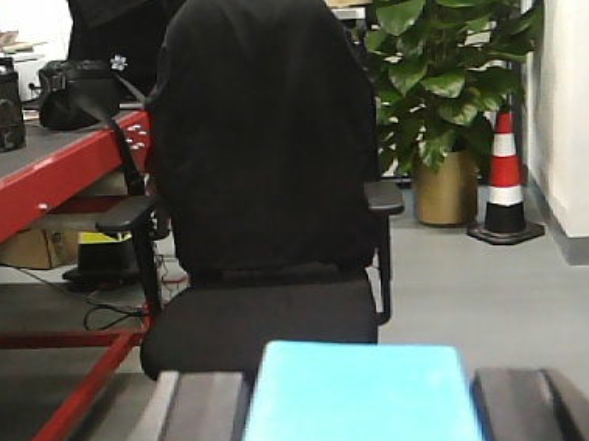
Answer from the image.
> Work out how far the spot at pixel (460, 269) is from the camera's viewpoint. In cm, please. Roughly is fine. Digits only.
272
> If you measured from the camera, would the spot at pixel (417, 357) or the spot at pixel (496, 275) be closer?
spot at pixel (417, 357)
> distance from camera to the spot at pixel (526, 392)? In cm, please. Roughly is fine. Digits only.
10
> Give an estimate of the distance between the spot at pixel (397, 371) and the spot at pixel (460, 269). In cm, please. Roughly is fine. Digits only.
269
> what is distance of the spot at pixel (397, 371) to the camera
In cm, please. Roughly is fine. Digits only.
10
